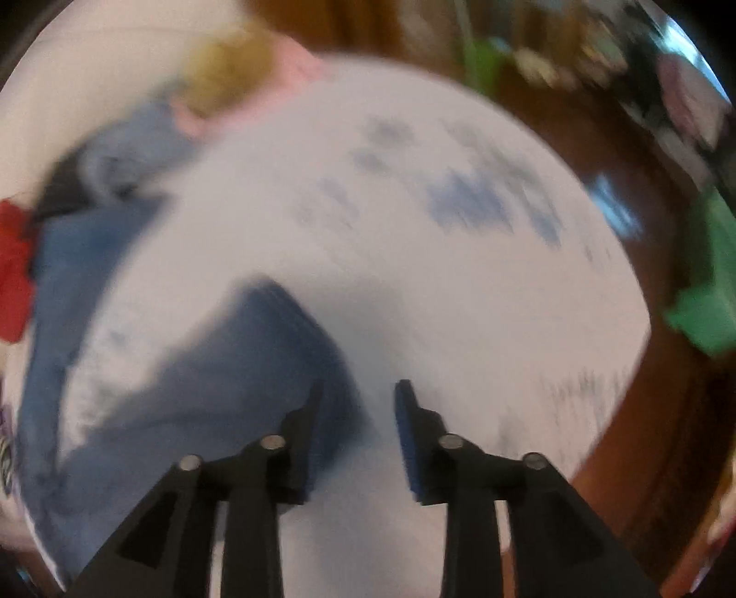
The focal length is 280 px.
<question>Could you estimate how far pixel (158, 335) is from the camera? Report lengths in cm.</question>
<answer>21.8 cm.</answer>
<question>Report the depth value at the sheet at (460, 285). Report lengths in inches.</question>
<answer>7.6 in.</answer>
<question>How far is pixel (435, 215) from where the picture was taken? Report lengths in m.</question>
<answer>0.213 m.</answer>
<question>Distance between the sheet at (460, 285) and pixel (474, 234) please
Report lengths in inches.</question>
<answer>1.8 in.</answer>
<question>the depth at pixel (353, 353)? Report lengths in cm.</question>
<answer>18.7 cm.</answer>
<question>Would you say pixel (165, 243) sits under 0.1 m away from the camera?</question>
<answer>No.</answer>
